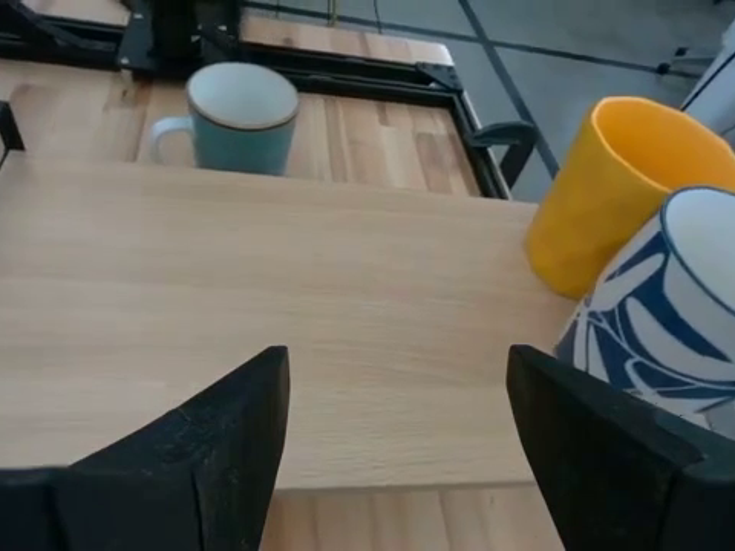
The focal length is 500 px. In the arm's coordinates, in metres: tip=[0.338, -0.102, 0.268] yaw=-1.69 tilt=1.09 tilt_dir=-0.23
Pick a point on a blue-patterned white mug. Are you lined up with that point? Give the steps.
Blue-patterned white mug: at (714, 312)
Going straight down, the gripper lands at: (314, 526)
Error right in the image ≈ 0.131 m
Error up in the image ≈ 0.052 m
Image right, in the arm's axes = (cos(yaw), sin(yaw)) = (cos(-1.69), sin(-1.69)) = (-0.119, -0.993)
Image up, in the arm's axes = (-sin(yaw), cos(yaw)) = (0.993, -0.119)
Move = error right × image right + error up × image up = 0.131 × (-0.119, -0.993) + 0.052 × (0.993, -0.119) = (0.036, -0.136) m
Goal = tip + move = (0.338, -0.102) + (0.036, -0.136) = (0.374, -0.238) m
Length of the move = √(0.036² + (-0.136)²) = 0.141 m
Lined up (within 0.02 m)? 0.141 ≥ 0.02, so no
